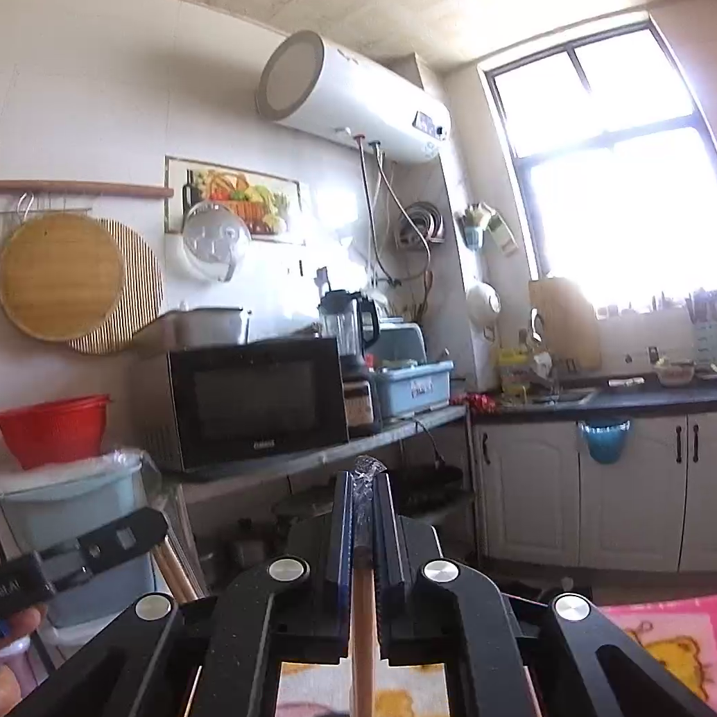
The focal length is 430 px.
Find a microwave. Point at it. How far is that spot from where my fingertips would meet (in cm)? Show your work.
Where the fingertips would meet: pixel (364, 499), depth ≈ 12.9 cm
Microwave: pixel (258, 399), depth ≈ 90.6 cm
Forward = object depth - fingertip depth = 90.6 - 12.9 = 77.7 cm
Right of the fingertips ≈ -22.1 cm
Down from the fingertips ≈ 0.1 cm
Straight-line distance = sqrt(forward^2 + right^2 + down^2) = sqrt(77.7^2 + (-22.1)^2 + 0.1^2) = 80.8 cm
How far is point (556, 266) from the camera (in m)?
1.928
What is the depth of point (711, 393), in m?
1.062
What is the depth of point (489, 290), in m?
1.903
